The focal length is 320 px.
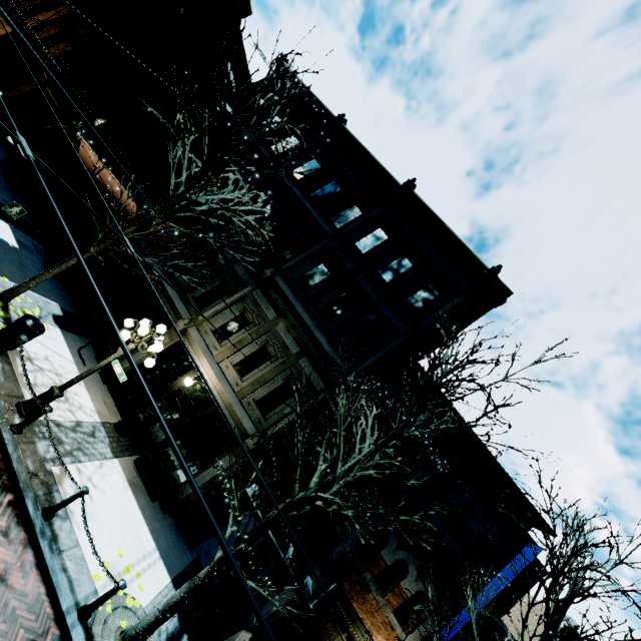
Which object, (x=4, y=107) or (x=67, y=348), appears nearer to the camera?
(x=4, y=107)

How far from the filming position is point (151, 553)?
8656 mm

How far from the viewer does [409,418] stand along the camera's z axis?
23.1 feet

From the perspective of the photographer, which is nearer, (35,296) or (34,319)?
(34,319)

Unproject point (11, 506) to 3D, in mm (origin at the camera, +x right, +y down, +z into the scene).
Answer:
(-5973, 3591, 6195)

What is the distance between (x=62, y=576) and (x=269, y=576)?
6.09m

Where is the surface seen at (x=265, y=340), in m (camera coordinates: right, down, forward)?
(-2.05, 0.74, 12.06)

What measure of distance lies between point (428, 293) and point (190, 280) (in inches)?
382

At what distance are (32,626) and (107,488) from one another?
344cm

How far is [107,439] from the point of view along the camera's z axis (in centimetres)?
986

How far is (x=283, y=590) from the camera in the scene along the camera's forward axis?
31.9 feet

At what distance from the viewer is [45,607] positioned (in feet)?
18.7

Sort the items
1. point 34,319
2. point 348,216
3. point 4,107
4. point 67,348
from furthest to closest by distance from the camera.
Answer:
point 348,216, point 67,348, point 34,319, point 4,107

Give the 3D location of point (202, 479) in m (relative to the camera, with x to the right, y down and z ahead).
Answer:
(-3.87, 5.22, 10.53)

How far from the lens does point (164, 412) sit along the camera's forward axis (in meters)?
11.3

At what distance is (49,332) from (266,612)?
1105cm

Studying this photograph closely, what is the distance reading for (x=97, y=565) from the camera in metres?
6.95

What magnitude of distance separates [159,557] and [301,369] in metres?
6.68

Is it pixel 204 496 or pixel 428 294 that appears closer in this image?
pixel 204 496

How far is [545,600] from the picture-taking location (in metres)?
6.55

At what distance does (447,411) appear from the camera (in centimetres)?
1151

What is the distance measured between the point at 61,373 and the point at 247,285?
6.51 m

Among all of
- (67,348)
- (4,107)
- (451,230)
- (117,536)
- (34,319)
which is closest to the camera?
(4,107)
